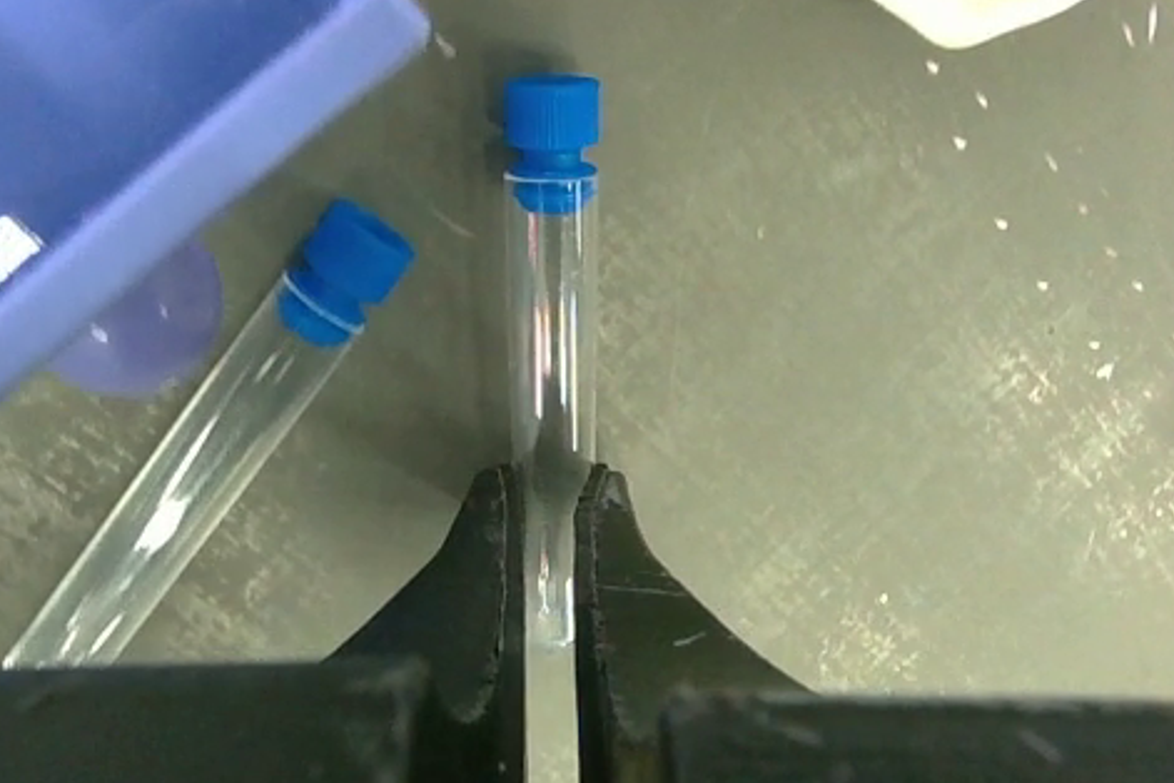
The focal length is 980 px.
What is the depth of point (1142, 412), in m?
0.17
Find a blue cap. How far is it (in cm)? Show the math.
Position in the image: (352, 260)
Edge pixels: (301, 336), (379, 220)
Size in the image = sqrt((379 - 301)**2 + (336 - 220)**2) = 140 px
Actual size ~ 1.9 cm
Distance from the camera = focal length * actual size / size in the image = 980 * 1.9 / 140 = 13.3 cm
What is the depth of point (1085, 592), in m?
0.18
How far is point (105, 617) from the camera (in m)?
0.15
